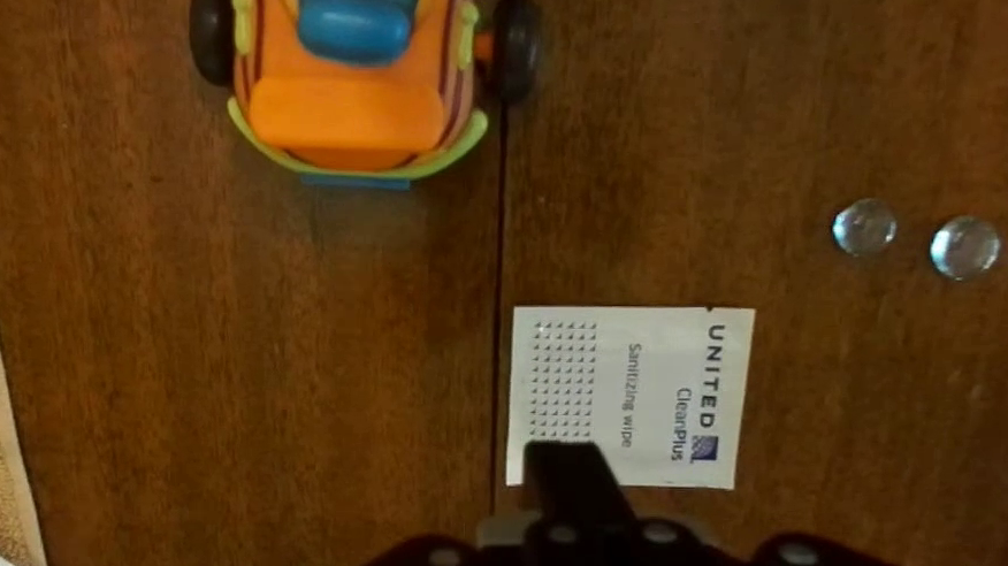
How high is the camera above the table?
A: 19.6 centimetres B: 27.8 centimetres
B: 27.8 centimetres

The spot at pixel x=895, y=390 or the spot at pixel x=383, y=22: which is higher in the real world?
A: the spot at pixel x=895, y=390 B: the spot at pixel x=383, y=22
B: the spot at pixel x=383, y=22

